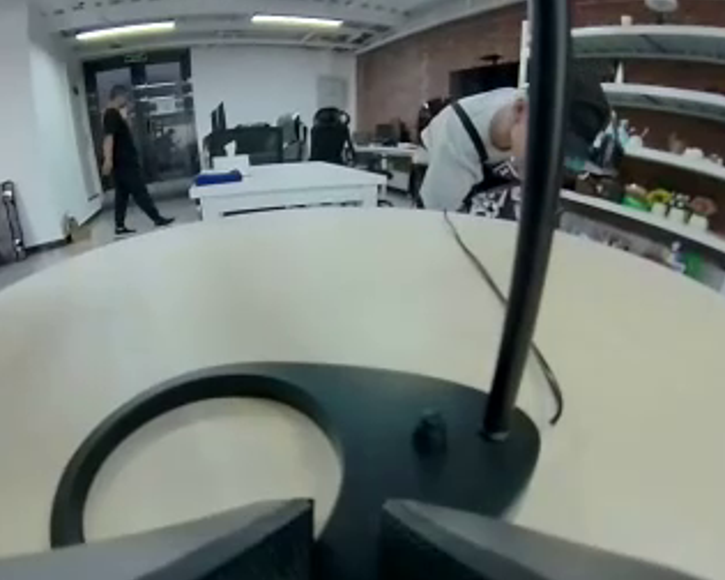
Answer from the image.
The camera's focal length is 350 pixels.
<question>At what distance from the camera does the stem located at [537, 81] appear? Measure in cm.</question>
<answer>10.0 cm</answer>
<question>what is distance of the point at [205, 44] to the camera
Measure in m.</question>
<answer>4.982 m</answer>
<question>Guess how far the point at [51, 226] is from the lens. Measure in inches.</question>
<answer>125.9 in</answer>
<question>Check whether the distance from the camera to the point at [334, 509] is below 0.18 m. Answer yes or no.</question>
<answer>yes</answer>
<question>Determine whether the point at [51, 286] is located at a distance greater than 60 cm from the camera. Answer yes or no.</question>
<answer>no</answer>
